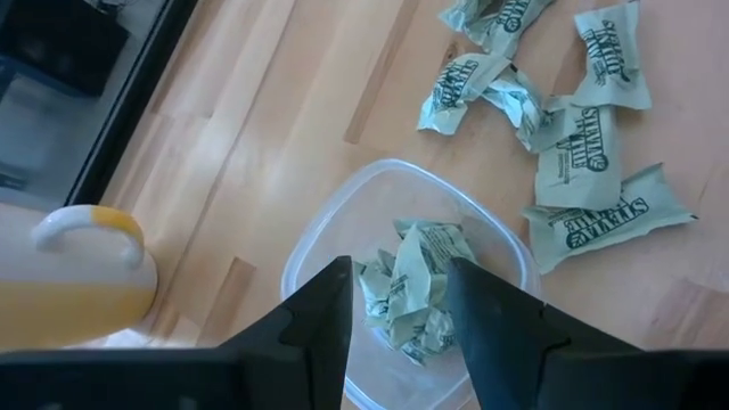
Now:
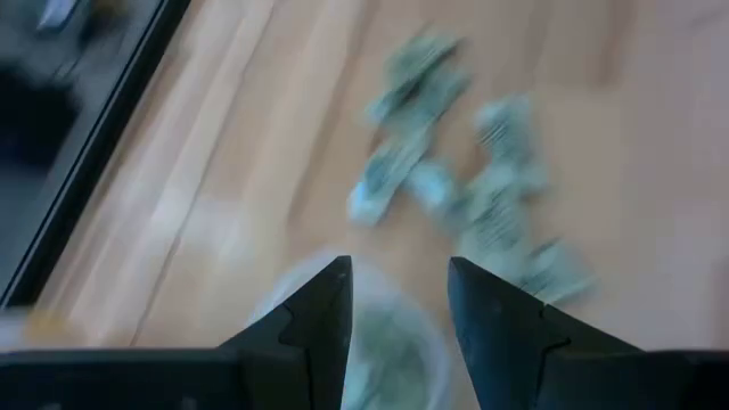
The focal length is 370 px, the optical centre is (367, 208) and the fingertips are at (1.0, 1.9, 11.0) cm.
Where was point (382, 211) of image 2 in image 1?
[455, 125]
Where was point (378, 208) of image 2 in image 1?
[451, 122]
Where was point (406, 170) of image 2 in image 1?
[485, 83]
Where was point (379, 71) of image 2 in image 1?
out of view
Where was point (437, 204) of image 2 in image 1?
[520, 120]
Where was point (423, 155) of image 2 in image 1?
[505, 69]
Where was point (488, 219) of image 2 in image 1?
[576, 139]
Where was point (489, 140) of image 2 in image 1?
[585, 54]
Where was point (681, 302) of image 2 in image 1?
out of view
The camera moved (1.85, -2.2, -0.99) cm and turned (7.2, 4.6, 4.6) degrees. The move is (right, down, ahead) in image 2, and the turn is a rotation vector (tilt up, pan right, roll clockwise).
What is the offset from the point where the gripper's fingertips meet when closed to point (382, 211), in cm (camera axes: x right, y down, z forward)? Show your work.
In image 1: (455, 125)
Lens distortion: small
Without the rotation = (455, 125) rotated by (-7.2, -4.6, -4.6) degrees = (418, 168)
Shift in y = 168 - 211 = -43 px
Pixels from centre = 168 - 208 = -40 px
Depth = (focal length * move down - pixels from centre * move ahead) / shift = (370 * (-2.2) - (-40) * (-0.99)) / (-43) = (-814 - 39.6) / (-43) = -853.6 / (-43) = 19.9 cm
Right of the camera = (x - centre x) * depth / focal length = (382 - 367) * 19.9 / 370 = 0.8 cm
Down from the camera = (y - centre y) * depth / focal length = (211 - 208) * 19.9 / 370 = 0.2 cm
Offset = (right, down, depth) - fingertips = (0.8, 0.2, 19.9) - (1.0, 1.9, 11.0) = (-0.2, -1.7, 8.9) cm
Would the fingertips close on that exact spot? no
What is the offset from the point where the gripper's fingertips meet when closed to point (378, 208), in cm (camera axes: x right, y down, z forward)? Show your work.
In image 1: (451, 122)
Lens distortion: small
Without the rotation = (451, 122) rotated by (-7.2, -4.6, -4.6) degrees = (414, 166)
Shift in y = 166 - 208 = -42 px
Pixels from centre = 166 - 208 = -42 px
Depth = (focal length * move down - pixels from centre * move ahead) / shift = (370 * (-2.2) - (-42) * (-0.99)) / (-42) = (-814 - 41.58) / (-42) = -855.58 / (-42) = 20.4 cm
Right of the camera = (x - centre x) * depth / focal length = (378 - 367) * 20.4 / 370 = 0.6 cm
Down from the camera = (y - centre y) * depth / focal length = (208 - 208) * 20.4 / 370 = 0.0 cm
Offset = (right, down, depth) - fingertips = (0.6, 0.0, 20.4) - (1.0, 1.9, 11.0) = (-0.4, -1.9, 9.4) cm
Would the fingertips close on that exact spot? no
